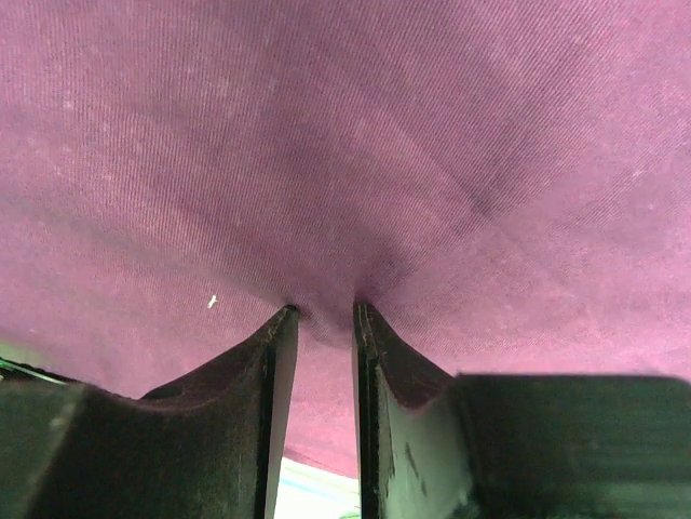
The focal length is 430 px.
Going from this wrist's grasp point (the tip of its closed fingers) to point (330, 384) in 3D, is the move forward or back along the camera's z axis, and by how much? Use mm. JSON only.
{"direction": "forward", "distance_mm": 38}

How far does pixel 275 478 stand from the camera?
0.102 metres

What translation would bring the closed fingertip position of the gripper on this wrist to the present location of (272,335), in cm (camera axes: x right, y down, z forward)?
(-1.0, 0.1, -4.2)

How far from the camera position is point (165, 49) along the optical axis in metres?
0.083

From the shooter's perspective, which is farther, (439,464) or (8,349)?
(8,349)

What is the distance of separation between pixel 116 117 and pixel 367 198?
61mm

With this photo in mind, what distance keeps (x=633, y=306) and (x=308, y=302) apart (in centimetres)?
10.6

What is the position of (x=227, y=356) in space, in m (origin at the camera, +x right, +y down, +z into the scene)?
(-0.026, 0.020, 0.093)

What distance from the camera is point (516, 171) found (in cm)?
10.0

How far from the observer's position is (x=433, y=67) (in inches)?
3.29

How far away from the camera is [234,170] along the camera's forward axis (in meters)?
0.105

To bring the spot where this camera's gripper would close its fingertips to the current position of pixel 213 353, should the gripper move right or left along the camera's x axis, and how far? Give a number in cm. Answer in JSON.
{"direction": "left", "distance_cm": 4.6}

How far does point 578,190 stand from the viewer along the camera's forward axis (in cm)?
10.3

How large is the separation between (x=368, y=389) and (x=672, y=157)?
86 mm

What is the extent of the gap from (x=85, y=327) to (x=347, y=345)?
0.102 metres

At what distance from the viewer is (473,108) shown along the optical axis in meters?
0.089

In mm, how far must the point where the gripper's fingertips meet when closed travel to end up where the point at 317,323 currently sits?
6

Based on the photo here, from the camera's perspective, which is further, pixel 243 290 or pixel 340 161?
pixel 243 290

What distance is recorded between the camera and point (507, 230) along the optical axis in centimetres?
11.4

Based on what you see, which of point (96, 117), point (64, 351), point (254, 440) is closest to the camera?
point (254, 440)

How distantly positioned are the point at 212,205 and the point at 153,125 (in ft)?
0.081

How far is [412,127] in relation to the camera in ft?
0.307

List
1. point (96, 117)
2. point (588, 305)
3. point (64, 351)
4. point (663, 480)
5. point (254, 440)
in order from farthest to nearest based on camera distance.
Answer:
point (64, 351) → point (588, 305) → point (96, 117) → point (254, 440) → point (663, 480)

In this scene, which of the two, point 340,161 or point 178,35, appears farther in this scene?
point 340,161

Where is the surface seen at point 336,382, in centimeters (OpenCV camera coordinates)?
(-0.4, 5.2, 18.5)

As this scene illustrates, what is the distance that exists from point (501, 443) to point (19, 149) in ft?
0.404

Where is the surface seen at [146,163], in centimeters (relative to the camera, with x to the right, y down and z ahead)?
(-4.9, -2.5, 10.4)
